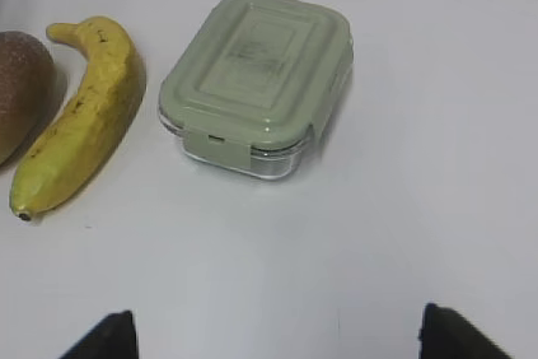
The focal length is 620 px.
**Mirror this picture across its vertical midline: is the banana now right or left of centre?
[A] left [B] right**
B

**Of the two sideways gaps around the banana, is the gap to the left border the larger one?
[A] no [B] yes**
A

